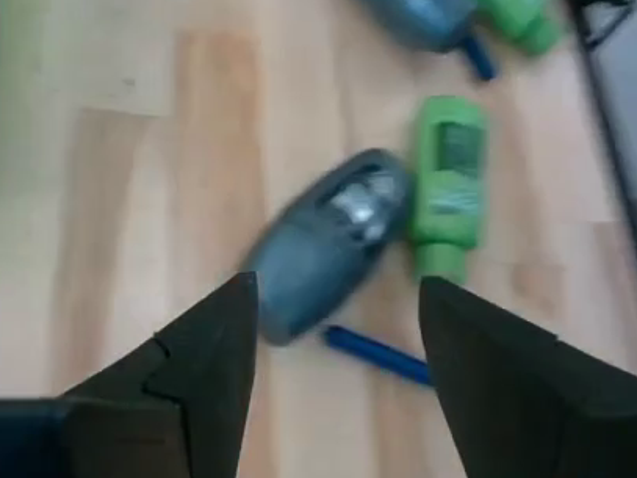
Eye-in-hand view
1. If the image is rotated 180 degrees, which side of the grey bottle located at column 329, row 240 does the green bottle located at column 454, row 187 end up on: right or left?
Left
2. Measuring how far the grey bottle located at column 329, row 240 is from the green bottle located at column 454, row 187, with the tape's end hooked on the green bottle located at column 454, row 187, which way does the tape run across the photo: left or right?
Left
